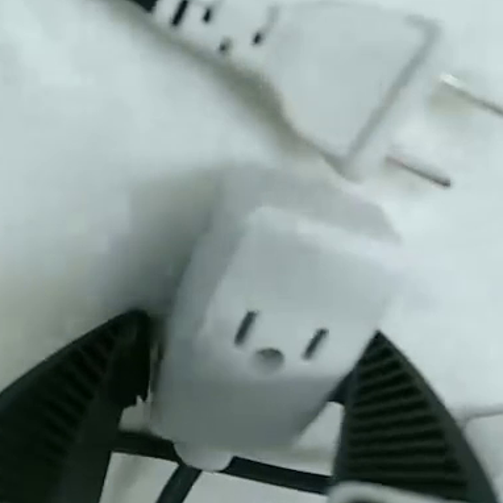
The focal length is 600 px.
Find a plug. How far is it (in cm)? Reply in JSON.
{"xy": [292, 277], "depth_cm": 9.1}
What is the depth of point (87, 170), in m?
0.108
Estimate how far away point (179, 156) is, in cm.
10.4
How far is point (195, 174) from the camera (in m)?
0.106
